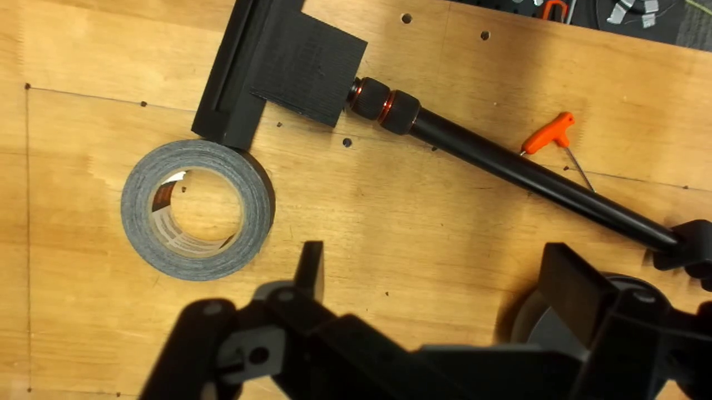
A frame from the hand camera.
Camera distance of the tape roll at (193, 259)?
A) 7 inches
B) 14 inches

B) 14 inches

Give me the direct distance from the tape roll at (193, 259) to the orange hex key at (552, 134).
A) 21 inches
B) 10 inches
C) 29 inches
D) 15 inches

D) 15 inches

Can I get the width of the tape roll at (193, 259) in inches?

5 inches.

